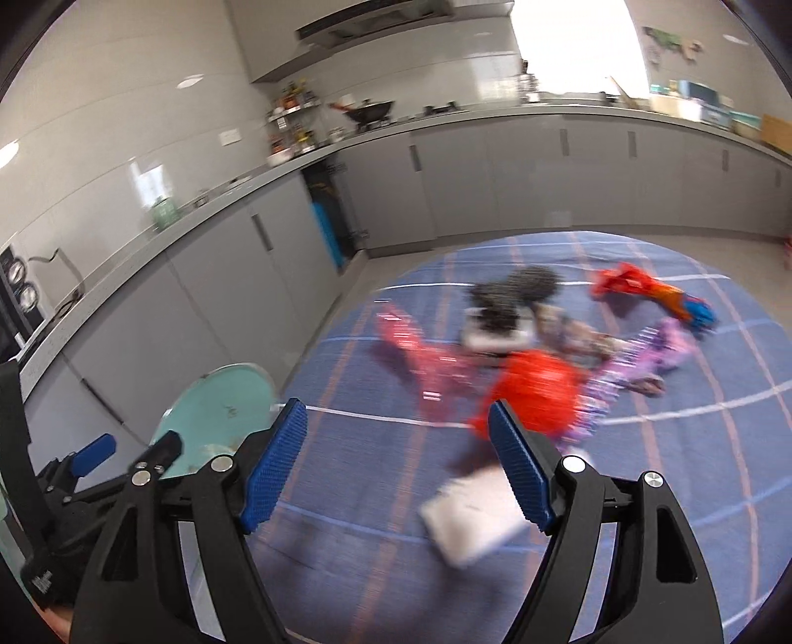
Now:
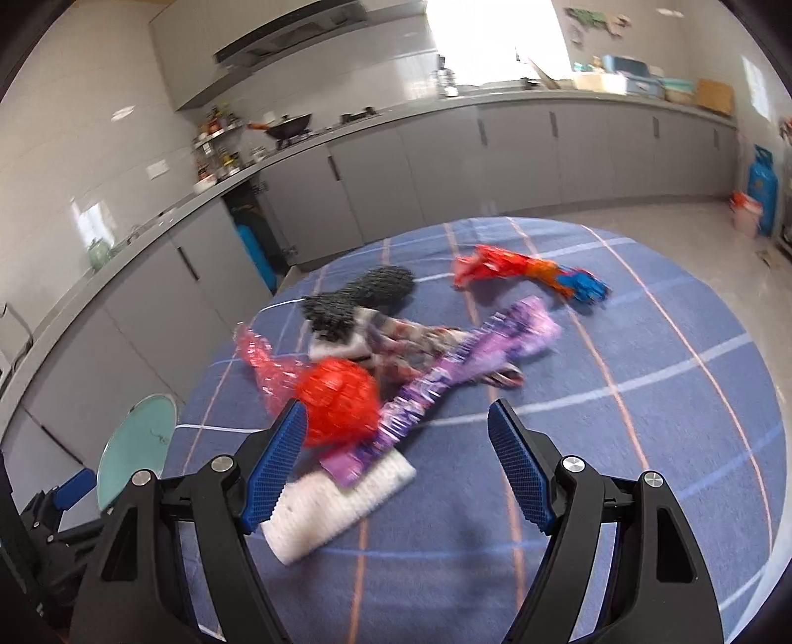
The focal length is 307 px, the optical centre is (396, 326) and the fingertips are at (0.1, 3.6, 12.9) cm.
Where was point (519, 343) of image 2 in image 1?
[661, 356]
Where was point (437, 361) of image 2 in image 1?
[606, 365]
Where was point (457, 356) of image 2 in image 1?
[627, 362]
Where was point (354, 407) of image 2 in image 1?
[568, 401]
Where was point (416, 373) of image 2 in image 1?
[587, 373]
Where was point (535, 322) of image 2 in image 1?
[673, 339]
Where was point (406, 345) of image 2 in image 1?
[582, 346]
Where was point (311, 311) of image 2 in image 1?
[480, 299]
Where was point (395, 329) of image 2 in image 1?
[572, 329]
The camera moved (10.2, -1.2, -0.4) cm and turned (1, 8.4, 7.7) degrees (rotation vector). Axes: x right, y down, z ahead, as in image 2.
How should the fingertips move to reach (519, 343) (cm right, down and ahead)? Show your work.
Match in image 1: (661, 356)
Lens distortion: too large to triangulate
Depth by eye ≈ 21.3 cm
Right of the camera ≈ 9.0 cm
Down from the camera ≈ 1.3 cm
Offset = (right, down, depth) - fingertips = (9.0, 1.3, 21.3) - (0.1, 3.6, 12.9) = (8.9, -2.3, 8.4) cm
Between the fingers? no
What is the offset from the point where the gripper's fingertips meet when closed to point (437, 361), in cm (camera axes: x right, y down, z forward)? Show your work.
Match in image 1: (606, 365)
Lens distortion: too large to triangulate
Depth by eye ≈ 20.9 cm
Right of the camera = (x - centre x) · depth / focal length = (437 - 396) · 20.9 / 307 = 2.8 cm
Down from the camera = (y - centre y) · depth / focal length = (361 - 326) · 20.9 / 307 = 2.4 cm
Offset = (right, down, depth) - fingertips = (2.8, 2.4, 20.9) - (0.1, 3.6, 12.9) = (2.7, -1.2, 8.0) cm
Between the fingers? no
